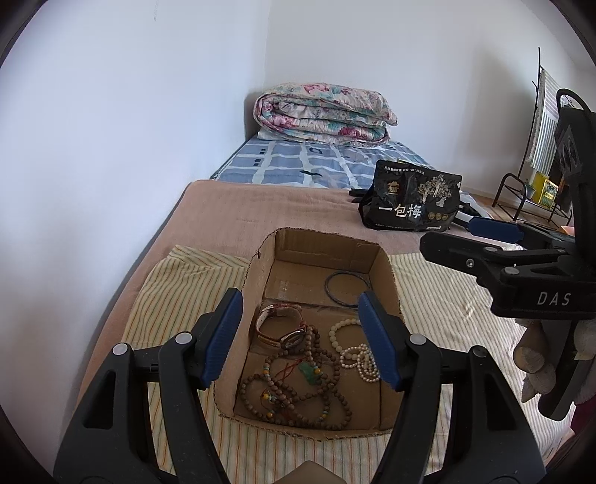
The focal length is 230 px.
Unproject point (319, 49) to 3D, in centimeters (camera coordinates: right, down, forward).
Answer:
(13.9, -124.5, 116.6)

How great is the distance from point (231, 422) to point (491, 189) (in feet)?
8.589

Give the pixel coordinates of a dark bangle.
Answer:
(346,288)

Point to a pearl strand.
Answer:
[359, 359]

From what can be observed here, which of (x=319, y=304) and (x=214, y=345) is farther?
(x=319, y=304)

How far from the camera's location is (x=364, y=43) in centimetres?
111.7

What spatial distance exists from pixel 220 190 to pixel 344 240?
0.352m

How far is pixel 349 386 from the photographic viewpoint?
20.6 centimetres

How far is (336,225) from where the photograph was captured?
474 millimetres

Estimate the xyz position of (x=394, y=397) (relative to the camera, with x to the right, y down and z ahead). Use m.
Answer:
(0.095, 0.162, 0.172)

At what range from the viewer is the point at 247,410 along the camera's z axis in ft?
0.577

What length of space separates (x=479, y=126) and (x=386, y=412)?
7.254 feet

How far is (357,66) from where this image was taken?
122.7 centimetres

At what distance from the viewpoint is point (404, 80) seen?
125.6cm

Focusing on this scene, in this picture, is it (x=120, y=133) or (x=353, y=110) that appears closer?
(x=120, y=133)

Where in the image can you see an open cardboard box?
(387, 271)

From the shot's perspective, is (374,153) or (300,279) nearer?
(300,279)

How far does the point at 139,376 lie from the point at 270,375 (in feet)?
0.602

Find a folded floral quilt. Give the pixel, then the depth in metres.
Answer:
(323, 113), 1.031 metres

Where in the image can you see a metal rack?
[521, 187]

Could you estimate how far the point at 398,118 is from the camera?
143.9 centimetres

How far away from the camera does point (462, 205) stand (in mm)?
612

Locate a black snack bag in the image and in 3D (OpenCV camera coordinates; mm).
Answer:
(409, 202), at (237, -69, 450)
